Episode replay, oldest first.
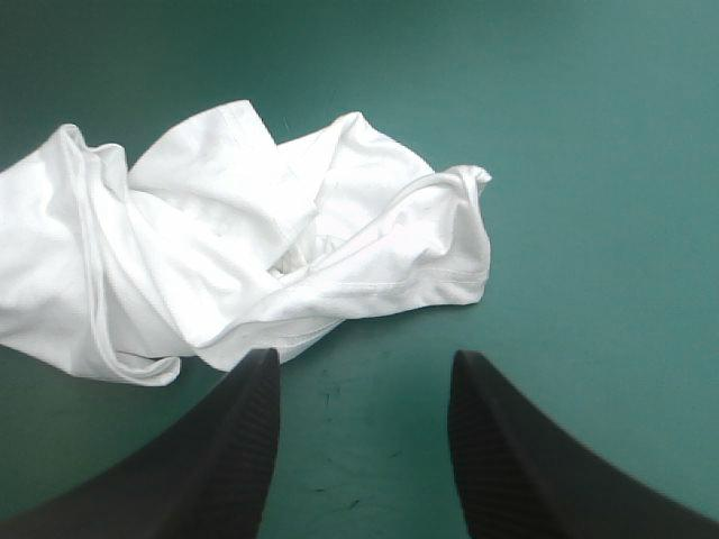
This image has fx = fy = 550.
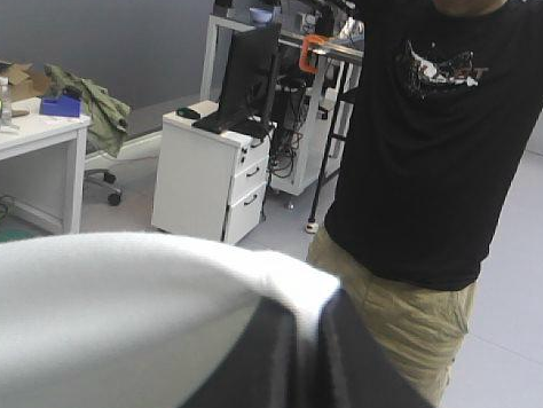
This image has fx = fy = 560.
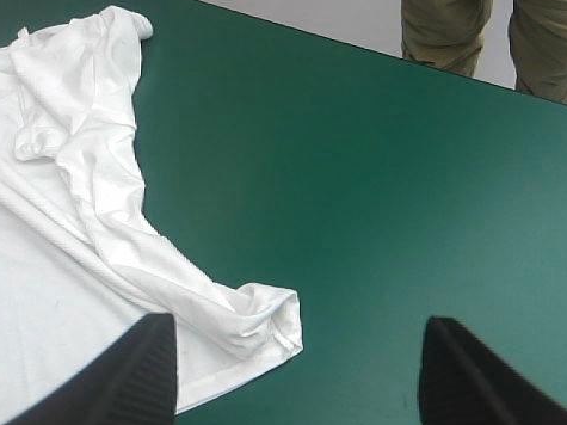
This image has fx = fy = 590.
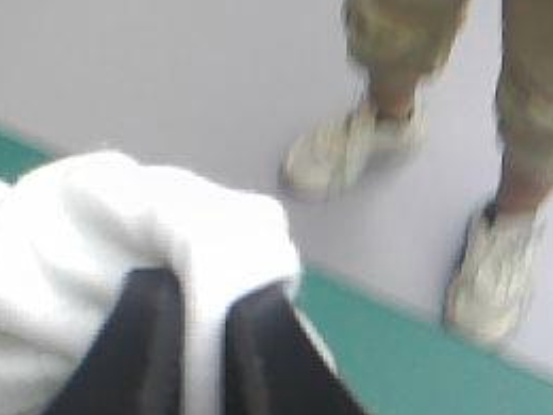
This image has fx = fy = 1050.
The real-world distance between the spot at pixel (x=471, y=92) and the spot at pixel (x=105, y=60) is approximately 67.6cm.
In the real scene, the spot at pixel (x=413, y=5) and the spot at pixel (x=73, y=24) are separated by 87.9cm, point to point.
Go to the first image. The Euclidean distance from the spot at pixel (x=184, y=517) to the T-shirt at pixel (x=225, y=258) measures 22.3cm.
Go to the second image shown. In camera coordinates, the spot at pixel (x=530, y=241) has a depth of 357.3cm.
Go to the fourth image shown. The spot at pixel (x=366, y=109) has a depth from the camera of 174.0cm.
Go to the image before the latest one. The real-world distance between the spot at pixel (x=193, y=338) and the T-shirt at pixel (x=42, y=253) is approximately 19.0cm.
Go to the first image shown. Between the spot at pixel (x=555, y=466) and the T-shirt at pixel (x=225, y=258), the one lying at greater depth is the T-shirt at pixel (x=225, y=258).
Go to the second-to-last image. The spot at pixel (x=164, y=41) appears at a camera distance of 77.0cm.
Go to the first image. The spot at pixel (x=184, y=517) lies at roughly 6.2cm from the camera.
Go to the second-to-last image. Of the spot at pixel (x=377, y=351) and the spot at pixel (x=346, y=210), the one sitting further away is the spot at pixel (x=346, y=210).
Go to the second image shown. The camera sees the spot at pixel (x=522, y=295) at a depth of 295.5cm.
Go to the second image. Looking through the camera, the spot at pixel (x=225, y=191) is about 261.8cm away.
